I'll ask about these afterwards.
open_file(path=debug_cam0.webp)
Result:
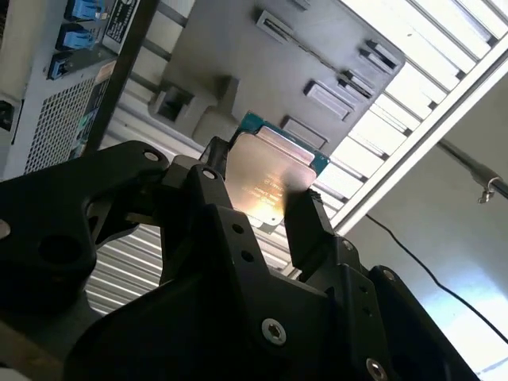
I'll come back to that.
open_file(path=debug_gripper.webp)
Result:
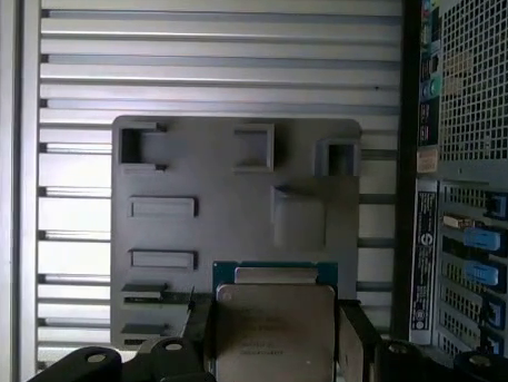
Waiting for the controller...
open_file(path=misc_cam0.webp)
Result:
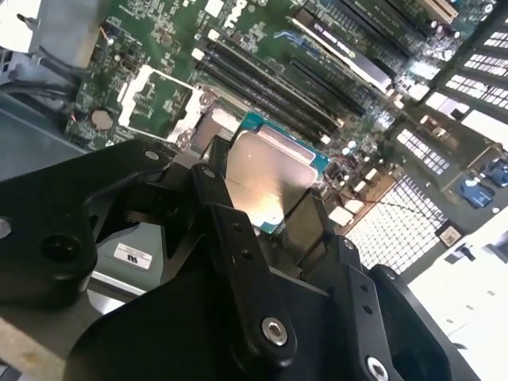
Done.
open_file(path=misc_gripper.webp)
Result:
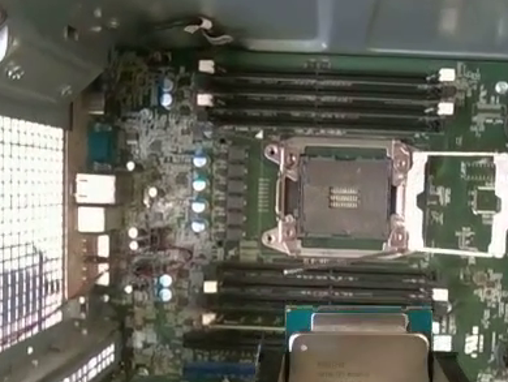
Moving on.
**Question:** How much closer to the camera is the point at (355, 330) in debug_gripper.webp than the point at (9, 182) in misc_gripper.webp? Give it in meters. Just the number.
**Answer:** 0.124

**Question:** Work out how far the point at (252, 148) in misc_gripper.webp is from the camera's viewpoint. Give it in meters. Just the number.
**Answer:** 0.335

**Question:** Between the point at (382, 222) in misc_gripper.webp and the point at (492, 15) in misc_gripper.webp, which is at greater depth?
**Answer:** point at (382, 222) in misc_gripper.webp

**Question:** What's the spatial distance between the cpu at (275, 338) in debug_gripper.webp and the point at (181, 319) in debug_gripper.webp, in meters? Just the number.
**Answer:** 0.249

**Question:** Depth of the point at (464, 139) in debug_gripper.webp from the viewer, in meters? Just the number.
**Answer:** 0.297

